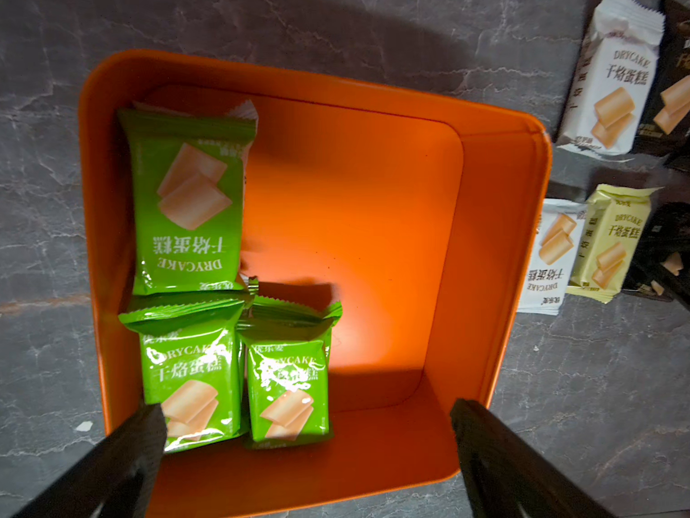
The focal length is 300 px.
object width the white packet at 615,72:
1.9in.
